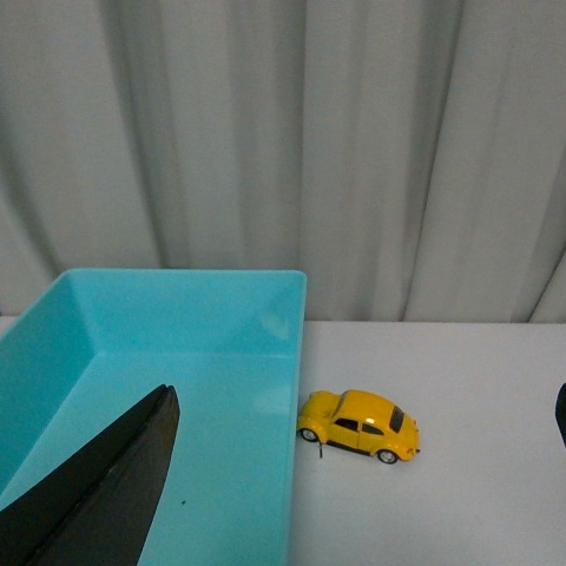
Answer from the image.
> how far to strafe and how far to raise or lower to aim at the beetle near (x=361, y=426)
right by 2.9 cm, down by 22.4 cm
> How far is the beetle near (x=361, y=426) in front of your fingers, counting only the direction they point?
20.4 cm
